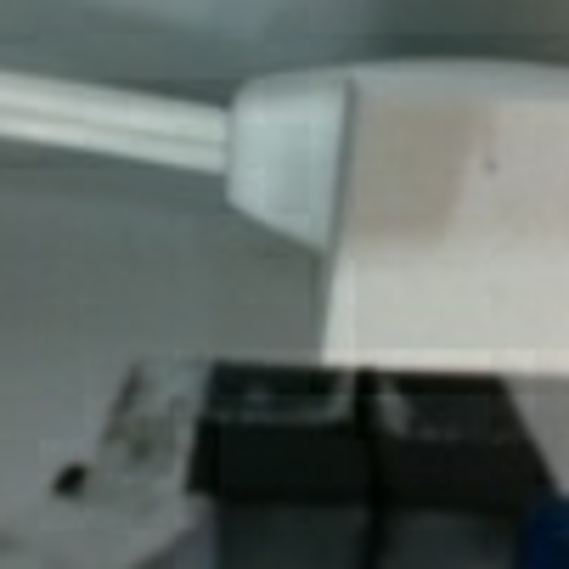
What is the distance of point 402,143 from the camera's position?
0.233 ft

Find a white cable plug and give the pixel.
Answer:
(290,171)

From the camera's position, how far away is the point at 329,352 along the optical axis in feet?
0.26

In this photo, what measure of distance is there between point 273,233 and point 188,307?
0.01 metres

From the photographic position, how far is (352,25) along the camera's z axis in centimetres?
9.1

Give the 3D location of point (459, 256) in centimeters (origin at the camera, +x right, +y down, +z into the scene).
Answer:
(1.6, -0.3, 7.5)

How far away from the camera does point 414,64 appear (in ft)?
0.27

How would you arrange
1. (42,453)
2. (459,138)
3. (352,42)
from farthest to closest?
1. (42,453)
2. (352,42)
3. (459,138)

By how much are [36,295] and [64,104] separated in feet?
0.10

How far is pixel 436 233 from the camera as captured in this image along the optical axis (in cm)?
7.4

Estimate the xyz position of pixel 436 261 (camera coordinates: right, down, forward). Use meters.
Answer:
(0.014, -0.002, 0.076)

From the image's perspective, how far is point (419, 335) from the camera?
79 millimetres

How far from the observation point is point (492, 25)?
9.0 centimetres

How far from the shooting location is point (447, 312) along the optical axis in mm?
78

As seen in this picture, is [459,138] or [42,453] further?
[42,453]

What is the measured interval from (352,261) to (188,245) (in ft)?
0.12

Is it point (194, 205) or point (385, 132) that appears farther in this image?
point (194, 205)

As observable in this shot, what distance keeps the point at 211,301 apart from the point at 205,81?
29 millimetres
